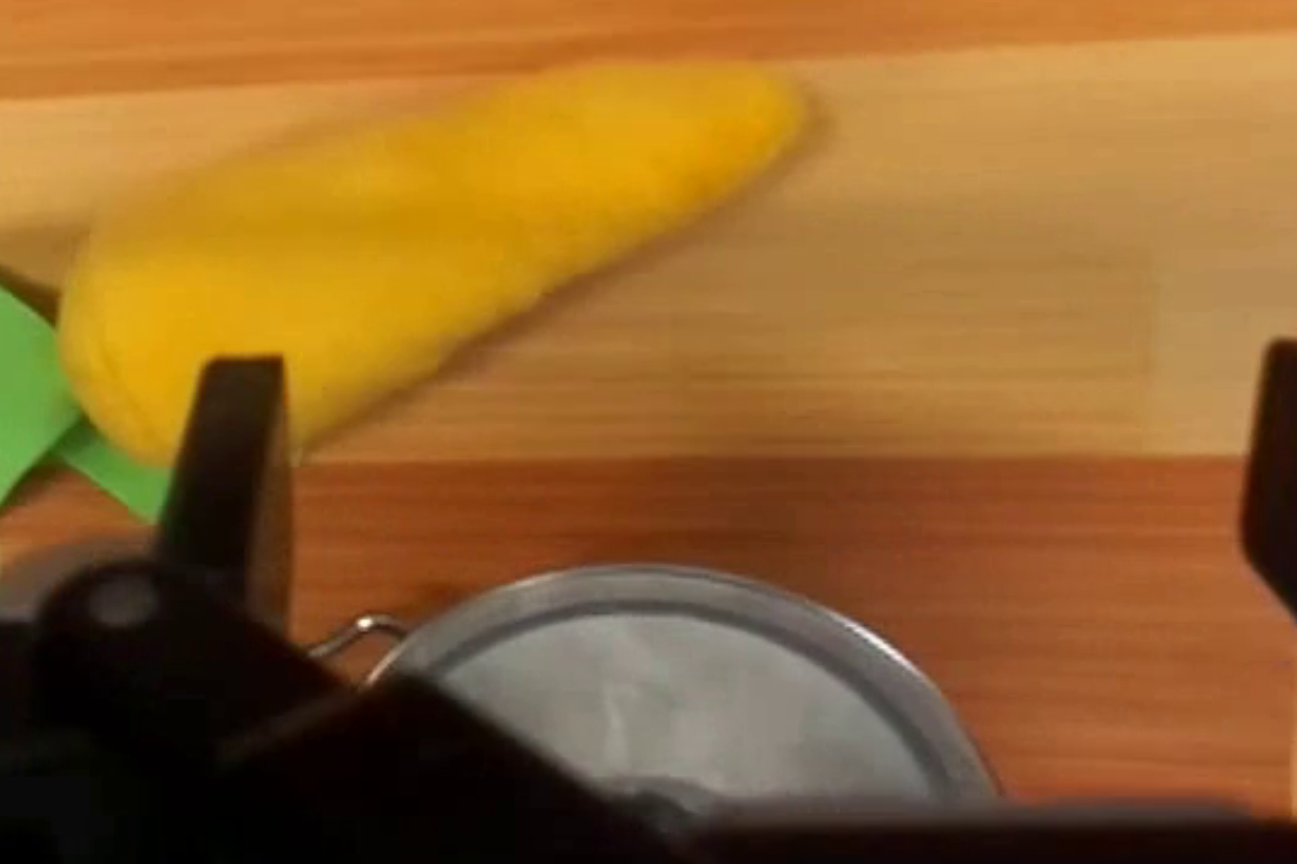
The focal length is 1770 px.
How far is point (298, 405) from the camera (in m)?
0.245
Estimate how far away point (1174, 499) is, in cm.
26.0
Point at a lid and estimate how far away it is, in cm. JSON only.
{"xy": [729, 659], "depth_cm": 23.4}
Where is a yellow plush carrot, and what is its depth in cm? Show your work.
Position in the image: (342, 255)
Opposite edges: (69, 378), (797, 93)
Apparent size = √((797 − 69)² + (378 − 93)²) = 782 px
Physical size ≈ 10.7 cm
Distance from the camera = focal length × physical size / apparent size = 1770 × 10.7 / 782 = 24.2 cm
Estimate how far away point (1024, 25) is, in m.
0.248
